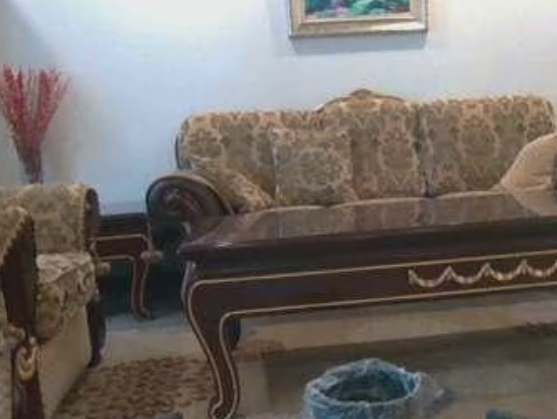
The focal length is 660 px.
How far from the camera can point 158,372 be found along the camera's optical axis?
2303 mm

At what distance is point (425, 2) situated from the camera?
12.559ft

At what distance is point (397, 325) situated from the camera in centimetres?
266.5

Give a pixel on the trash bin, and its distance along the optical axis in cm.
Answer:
(365, 413), 117.0 cm

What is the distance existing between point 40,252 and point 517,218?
154.3cm

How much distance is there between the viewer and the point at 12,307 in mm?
1603

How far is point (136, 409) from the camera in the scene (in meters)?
1.97

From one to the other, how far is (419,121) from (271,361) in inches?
72.15

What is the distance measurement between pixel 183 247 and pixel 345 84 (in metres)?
2.42

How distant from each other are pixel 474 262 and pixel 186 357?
3.835 ft

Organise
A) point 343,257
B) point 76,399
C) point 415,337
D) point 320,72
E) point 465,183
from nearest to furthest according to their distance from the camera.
point 343,257
point 76,399
point 415,337
point 465,183
point 320,72

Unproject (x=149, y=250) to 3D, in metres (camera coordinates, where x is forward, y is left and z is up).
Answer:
(3.008, 0.581, -0.190)

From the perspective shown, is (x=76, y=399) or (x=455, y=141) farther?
(x=455, y=141)

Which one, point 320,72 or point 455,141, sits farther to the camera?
point 320,72

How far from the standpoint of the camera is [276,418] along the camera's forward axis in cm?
181.2

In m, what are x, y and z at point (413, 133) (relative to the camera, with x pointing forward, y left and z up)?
(3.621, -0.739, 0.409)

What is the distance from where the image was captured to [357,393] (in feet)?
4.59

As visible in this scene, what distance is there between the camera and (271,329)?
8.921 feet
